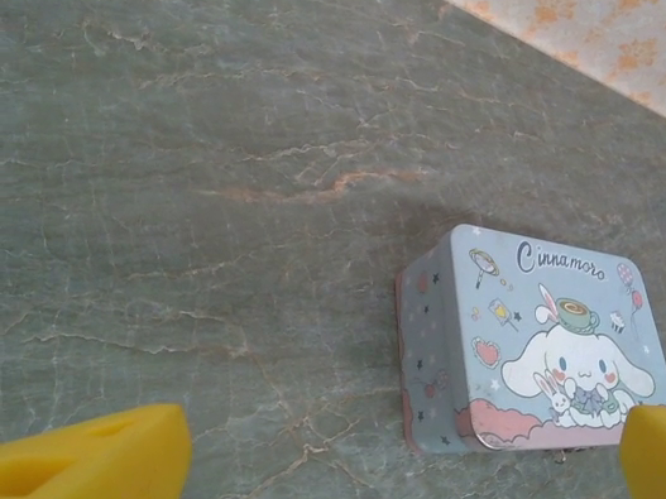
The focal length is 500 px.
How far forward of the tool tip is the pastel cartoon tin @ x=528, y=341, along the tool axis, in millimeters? It's 168 millimeters.
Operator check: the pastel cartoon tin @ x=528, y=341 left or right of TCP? Right, I think.
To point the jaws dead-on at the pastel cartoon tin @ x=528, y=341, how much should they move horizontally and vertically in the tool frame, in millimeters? Move 72 millimeters right and 105 millimeters down.
